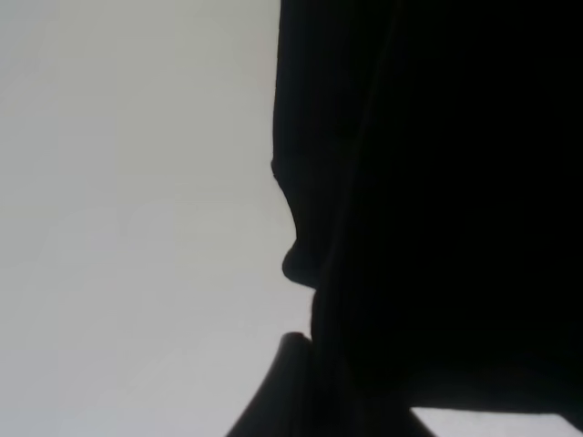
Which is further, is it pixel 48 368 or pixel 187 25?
pixel 48 368

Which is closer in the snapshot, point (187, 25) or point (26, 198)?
point (187, 25)

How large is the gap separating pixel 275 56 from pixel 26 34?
12.7 cm

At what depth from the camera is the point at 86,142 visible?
247 millimetres

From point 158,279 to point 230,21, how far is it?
0.110m

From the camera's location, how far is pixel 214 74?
21.5cm

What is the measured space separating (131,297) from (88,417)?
0.068 m

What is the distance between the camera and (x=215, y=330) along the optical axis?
229mm

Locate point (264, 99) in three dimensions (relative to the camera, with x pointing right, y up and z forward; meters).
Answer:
(-0.010, 0.043, 0.207)

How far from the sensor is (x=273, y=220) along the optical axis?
0.693 feet

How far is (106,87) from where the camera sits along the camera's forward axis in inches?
9.37

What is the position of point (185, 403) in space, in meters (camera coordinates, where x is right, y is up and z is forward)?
(-0.045, -0.081, 0.240)

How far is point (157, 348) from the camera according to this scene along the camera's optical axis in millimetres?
243

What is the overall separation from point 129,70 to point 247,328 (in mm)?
117

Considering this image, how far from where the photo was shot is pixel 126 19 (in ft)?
0.751

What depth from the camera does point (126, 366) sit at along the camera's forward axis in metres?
0.252

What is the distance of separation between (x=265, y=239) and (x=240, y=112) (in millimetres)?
50

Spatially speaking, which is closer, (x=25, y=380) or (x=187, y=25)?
(x=187, y=25)

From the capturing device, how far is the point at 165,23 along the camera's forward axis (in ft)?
0.726

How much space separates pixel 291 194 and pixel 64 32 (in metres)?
0.128

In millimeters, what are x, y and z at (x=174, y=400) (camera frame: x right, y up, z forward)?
(-50, -80, 242)
